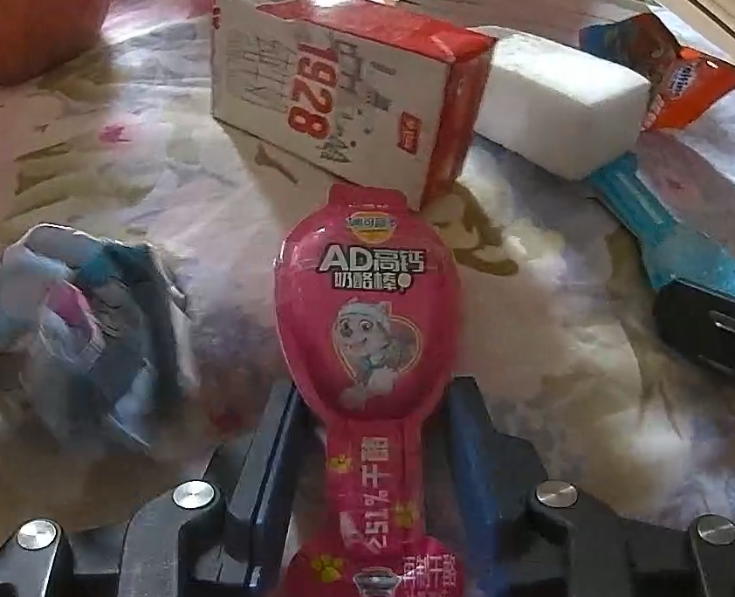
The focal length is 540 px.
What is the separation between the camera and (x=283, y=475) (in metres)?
0.089

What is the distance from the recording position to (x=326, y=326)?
0.335 ft

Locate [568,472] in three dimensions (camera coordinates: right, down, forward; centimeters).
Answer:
(5.0, 4.4, 12.4)

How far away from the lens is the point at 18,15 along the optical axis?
0.481 feet

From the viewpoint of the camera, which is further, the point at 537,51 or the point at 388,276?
the point at 537,51

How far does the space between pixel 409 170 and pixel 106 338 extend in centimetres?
9.5

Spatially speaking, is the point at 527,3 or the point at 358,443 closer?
the point at 358,443

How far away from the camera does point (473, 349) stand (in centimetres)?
13.9

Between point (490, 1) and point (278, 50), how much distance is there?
0.137m

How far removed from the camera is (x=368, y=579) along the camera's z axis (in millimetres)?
94

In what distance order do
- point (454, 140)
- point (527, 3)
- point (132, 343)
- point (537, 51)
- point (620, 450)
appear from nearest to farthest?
point (132, 343) < point (620, 450) < point (454, 140) < point (537, 51) < point (527, 3)

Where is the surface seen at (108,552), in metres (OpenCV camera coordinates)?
(-0.040, 0.040, 0.071)

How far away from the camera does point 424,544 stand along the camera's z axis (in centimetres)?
9.7

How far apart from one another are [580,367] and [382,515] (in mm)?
74

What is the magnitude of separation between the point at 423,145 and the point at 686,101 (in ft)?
0.495

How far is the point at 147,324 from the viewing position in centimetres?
9.6

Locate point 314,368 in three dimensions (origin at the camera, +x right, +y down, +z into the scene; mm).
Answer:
(-10, 13, 102)

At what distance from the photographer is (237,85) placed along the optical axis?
6.44 inches

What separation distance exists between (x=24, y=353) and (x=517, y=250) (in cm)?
13.4

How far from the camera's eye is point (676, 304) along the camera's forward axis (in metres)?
0.142

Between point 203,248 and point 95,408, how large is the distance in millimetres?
66

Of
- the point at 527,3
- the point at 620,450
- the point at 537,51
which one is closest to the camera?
the point at 620,450

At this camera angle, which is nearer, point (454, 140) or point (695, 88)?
point (454, 140)
